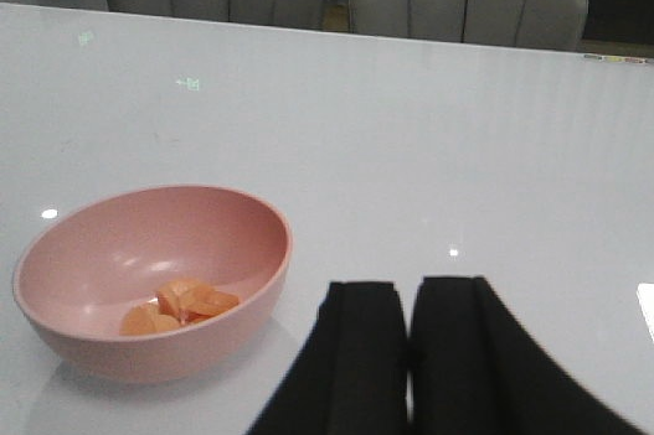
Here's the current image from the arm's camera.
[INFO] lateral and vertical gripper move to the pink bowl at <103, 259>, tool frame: 16.8 cm left, 10.4 cm down
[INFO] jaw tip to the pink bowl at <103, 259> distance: 28.5 cm
